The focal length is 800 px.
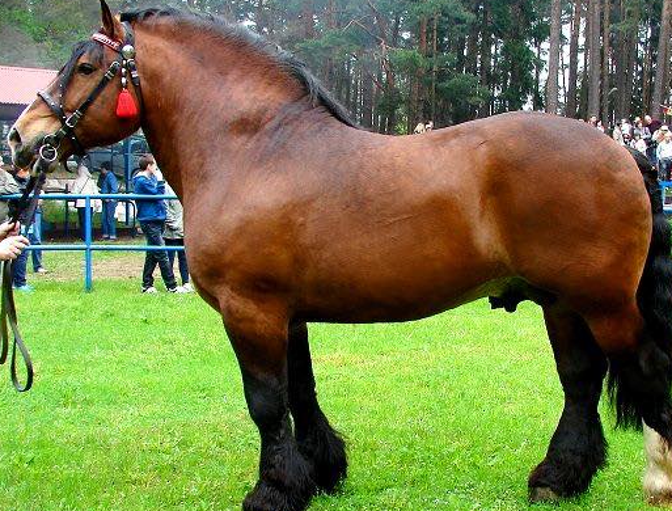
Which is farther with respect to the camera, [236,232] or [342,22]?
[342,22]

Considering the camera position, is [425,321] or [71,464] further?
[425,321]

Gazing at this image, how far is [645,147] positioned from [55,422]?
19.8m

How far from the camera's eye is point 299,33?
3210 cm

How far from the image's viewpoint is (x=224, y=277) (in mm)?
3645

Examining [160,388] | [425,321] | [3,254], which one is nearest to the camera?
[3,254]

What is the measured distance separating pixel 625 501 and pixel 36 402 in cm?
404

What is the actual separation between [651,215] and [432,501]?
5.82ft

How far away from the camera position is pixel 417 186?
359 centimetres

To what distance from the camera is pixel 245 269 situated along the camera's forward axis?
359cm

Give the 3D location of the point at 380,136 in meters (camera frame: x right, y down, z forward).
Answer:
(0.21, -0.56, 3.82)

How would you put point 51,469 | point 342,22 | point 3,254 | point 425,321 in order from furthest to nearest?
point 342,22, point 425,321, point 51,469, point 3,254

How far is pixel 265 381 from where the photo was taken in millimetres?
3732

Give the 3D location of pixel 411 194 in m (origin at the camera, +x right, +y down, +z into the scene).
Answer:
(0.34, -0.27, 3.58)

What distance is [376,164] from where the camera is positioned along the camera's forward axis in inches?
144

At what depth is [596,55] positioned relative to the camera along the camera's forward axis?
3128 centimetres

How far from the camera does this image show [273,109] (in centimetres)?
386

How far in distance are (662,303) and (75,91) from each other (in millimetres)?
3003

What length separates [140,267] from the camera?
1415cm

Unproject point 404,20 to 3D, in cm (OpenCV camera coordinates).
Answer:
(270, -934, 3182)

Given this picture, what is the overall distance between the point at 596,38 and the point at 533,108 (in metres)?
7.70

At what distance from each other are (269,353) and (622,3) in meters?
41.7

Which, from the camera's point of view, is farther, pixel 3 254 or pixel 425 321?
pixel 425 321
